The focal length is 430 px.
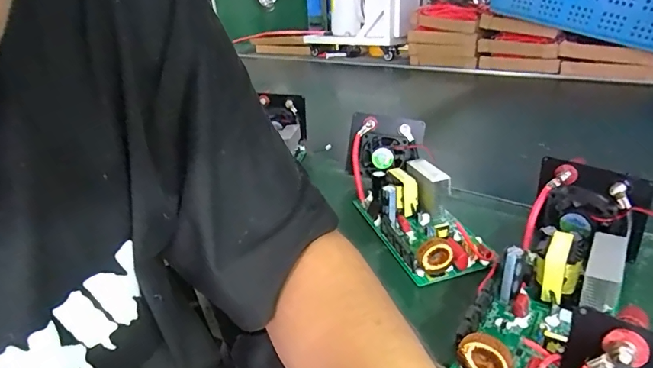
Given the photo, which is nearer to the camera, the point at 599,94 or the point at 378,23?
the point at 599,94

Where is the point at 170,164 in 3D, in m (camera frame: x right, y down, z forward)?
(-0.082, -0.010, 0.226)

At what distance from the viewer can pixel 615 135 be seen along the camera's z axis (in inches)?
46.43

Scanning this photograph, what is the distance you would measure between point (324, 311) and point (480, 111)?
1299mm

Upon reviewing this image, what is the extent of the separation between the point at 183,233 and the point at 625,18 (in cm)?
121.0

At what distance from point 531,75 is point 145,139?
4.280 ft

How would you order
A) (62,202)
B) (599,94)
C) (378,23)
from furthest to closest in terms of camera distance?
(378,23)
(599,94)
(62,202)

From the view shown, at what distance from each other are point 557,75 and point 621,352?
119.5cm

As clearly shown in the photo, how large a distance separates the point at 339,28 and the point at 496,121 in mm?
726

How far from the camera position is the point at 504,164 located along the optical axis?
139.4cm

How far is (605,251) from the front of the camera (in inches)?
13.99

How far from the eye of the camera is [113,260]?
228 mm

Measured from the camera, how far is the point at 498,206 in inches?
20.60

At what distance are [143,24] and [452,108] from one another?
53.92 inches

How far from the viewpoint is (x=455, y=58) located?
1383 millimetres

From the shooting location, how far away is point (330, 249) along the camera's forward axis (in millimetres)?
305

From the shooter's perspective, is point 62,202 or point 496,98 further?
point 496,98

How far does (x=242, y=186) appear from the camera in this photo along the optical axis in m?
0.266

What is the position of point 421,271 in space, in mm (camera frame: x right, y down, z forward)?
(92, 84, 418)

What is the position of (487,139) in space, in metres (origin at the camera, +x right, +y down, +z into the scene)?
(0.525, -0.145, 1.411)

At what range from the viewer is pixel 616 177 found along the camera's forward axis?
1.306ft

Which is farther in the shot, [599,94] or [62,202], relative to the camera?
[599,94]

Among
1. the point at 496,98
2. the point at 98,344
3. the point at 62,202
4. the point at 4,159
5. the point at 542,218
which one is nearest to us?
the point at 4,159
